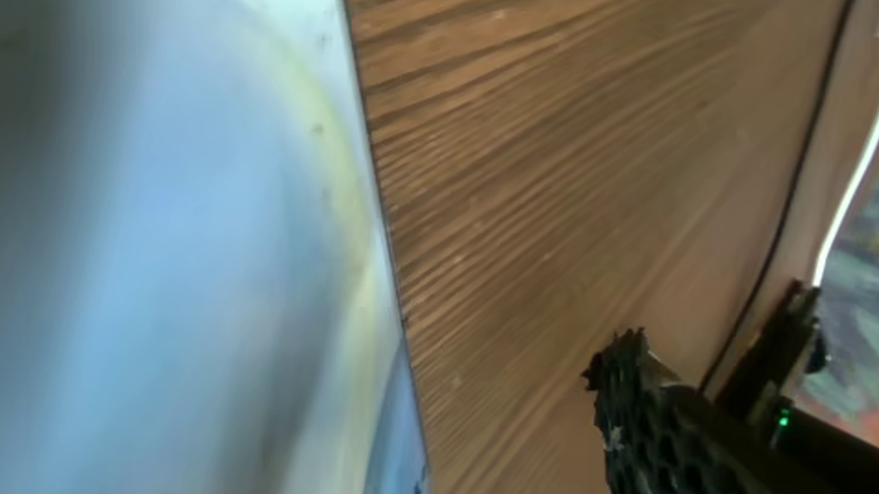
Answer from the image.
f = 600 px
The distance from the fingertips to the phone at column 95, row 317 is 4 cm.
